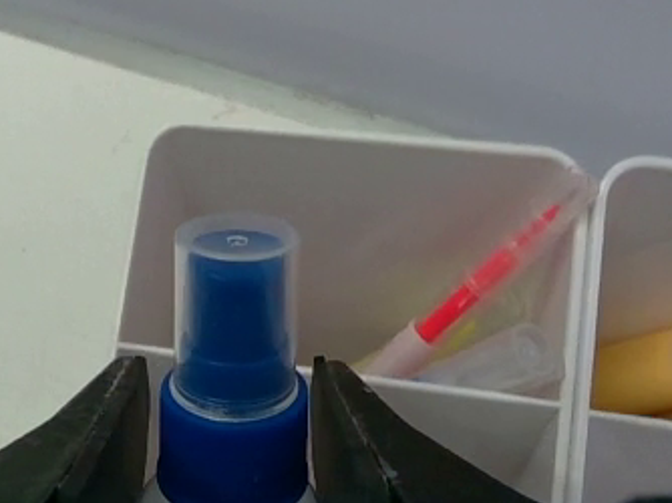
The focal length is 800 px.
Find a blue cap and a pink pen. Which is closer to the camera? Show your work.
Blue cap: pixel (236, 409), depth: about 11.7 cm
Pink pen: pixel (409, 351), depth: about 19.0 cm
Comparison: 11.7 < 19.0
Answer: blue cap
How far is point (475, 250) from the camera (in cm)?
17.2
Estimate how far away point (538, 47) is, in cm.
31.7
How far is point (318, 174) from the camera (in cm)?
17.0
